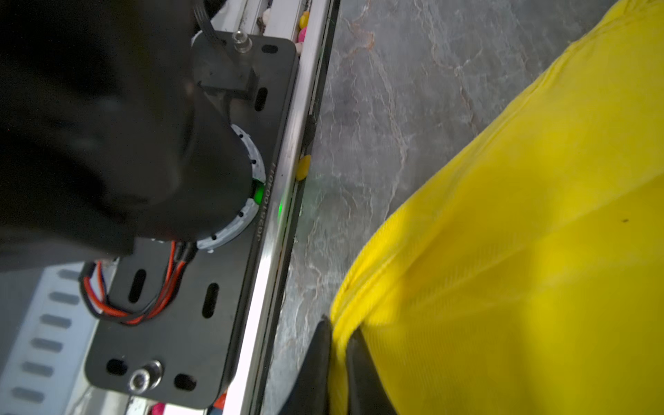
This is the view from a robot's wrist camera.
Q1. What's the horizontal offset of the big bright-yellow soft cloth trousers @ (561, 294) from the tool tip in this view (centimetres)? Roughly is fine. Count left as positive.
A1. -11

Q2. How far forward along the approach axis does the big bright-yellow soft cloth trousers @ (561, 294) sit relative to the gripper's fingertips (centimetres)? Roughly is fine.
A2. 2

